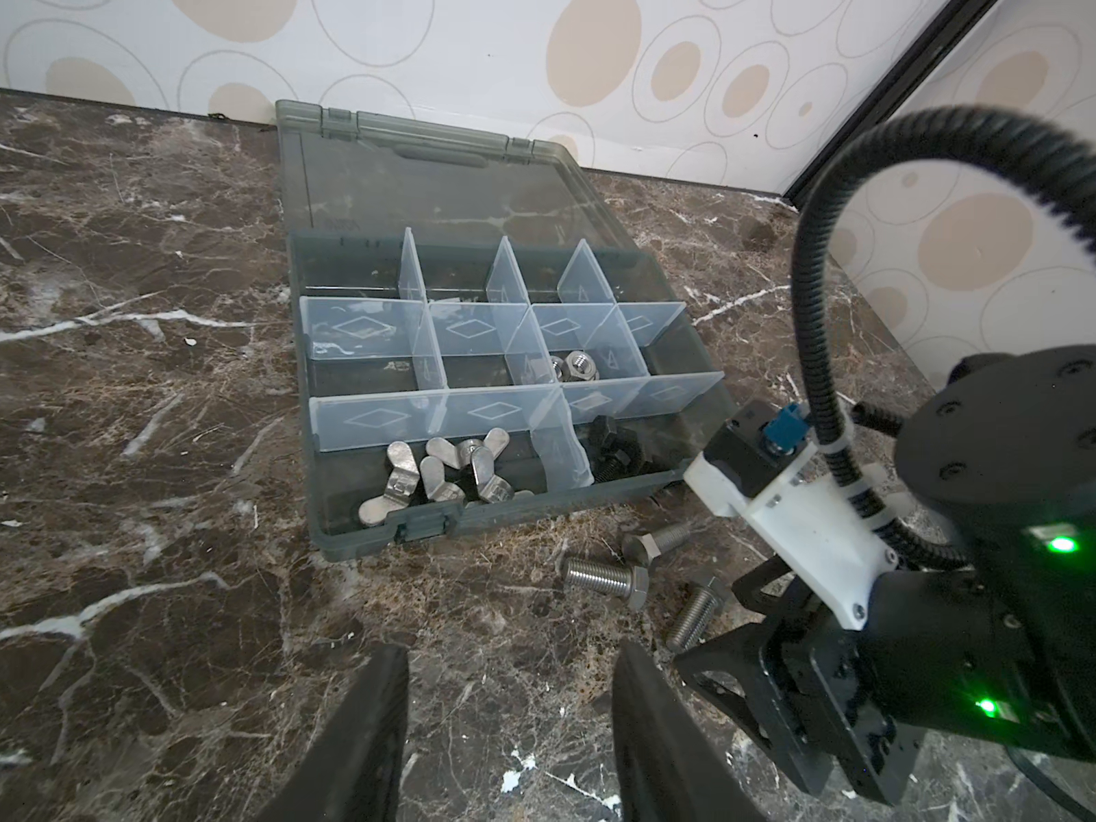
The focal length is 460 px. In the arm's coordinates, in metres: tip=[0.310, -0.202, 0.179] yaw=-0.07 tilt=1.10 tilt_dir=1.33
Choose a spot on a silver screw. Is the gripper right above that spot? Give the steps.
Silver screw: at (625, 583)
Going straight down, the gripper lands at: (400, 716)
Error right in the image ≈ 0.126 m
Error up in the image ≈ 0.065 m
Image right, in the arm's axes = (cos(yaw), sin(yaw)) = (cos(-0.07), sin(-0.07)) = (0.998, -0.070)
Image up, in the arm's axes = (-sin(yaw), cos(yaw)) = (0.070, 0.998)
Move = error right × image right + error up × image up = 0.126 × (0.998, -0.070) + 0.065 × (0.070, 0.998) = (0.130, 0.056) m
Goal = tip + move = (0.310, -0.202) + (0.130, 0.056) = (0.440, -0.146) m
Length of the move = √(0.130² + 0.056²) = 0.142 m
Lined up (within 0.02 m)? 0.142 ≥ 0.02, so no
